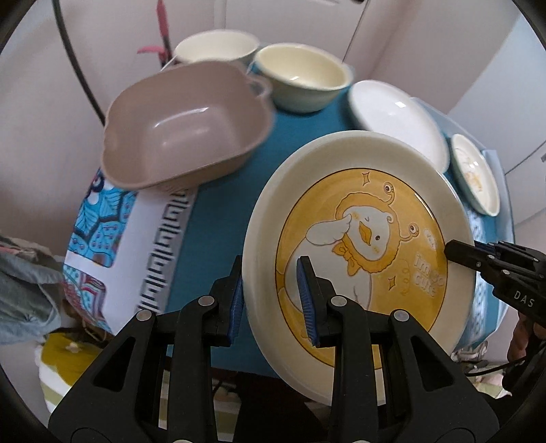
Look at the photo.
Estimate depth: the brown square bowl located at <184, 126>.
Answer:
Looks like 221mm.
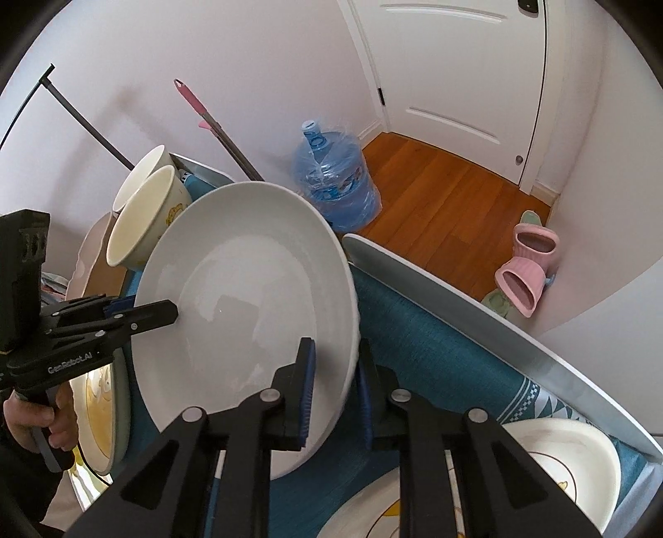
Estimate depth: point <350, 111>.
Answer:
Looks like 1048mm.
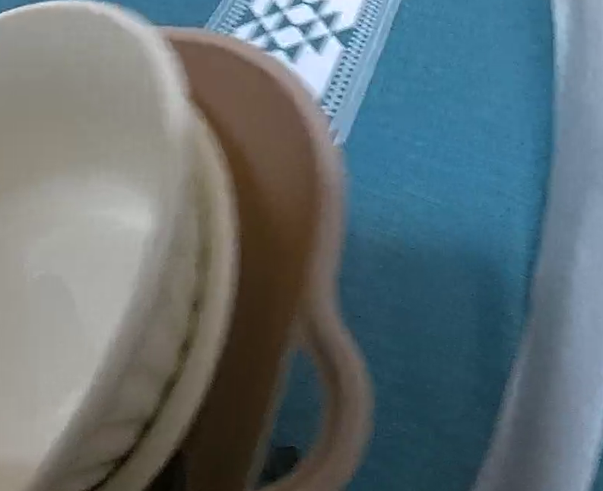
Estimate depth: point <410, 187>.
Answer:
Looks like 141mm.
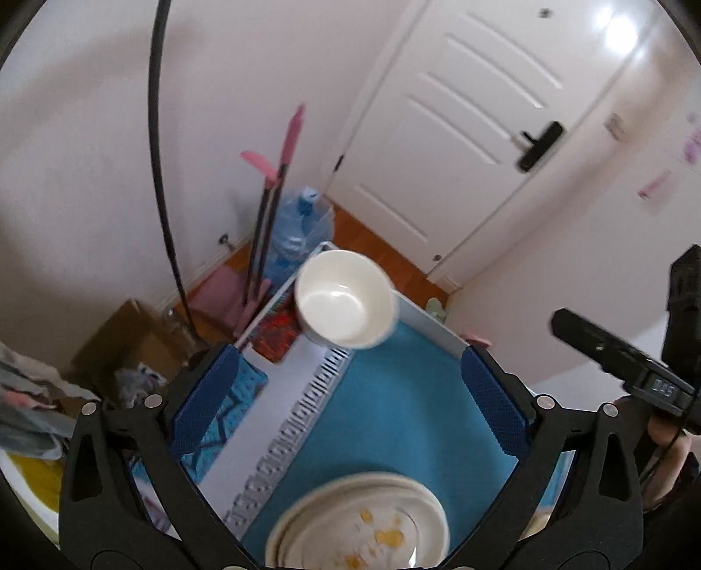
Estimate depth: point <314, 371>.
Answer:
Looks like 270mm.
